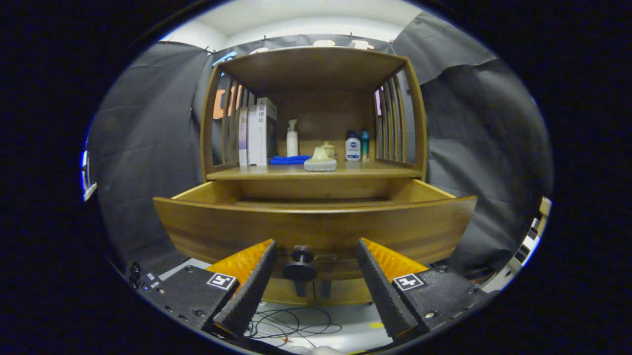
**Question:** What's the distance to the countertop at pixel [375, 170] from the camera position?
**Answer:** Roughly 14.2 inches.

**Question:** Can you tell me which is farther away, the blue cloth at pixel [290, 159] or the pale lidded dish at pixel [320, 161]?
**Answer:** The blue cloth.

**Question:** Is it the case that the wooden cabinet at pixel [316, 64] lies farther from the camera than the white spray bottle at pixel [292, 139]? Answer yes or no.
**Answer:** No.

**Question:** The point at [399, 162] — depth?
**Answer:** Roughly 17.5 inches.

